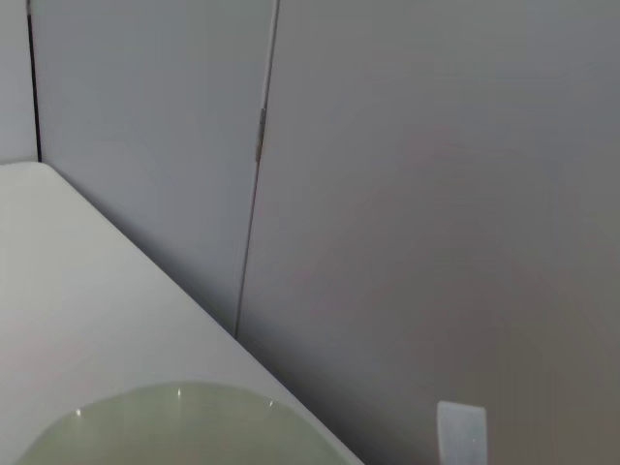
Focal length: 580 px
### Which of the spot at pixel (135, 448) and the spot at pixel (177, 338) is the camera farther from?
That would be the spot at pixel (177, 338).

### What's the camera depth reading for the spot at pixel (433, 206)? A rough figure will do.
Close to 0.38 metres.

### What is the depth value of the spot at pixel (427, 179)? A rough figure will do.
0.38 metres.

### Give me the range from the camera to the spot at pixel (492, 34). A rough figure will do.
It's roughly 0.33 metres from the lens.

### How far away does the spot at pixel (154, 321) sit from the point where this was shot? A rough figure will do.
Maybe 0.55 metres.

### Report the depth value at the spot at pixel (525, 341). A rough figure will do.
Estimated at 0.37 metres.

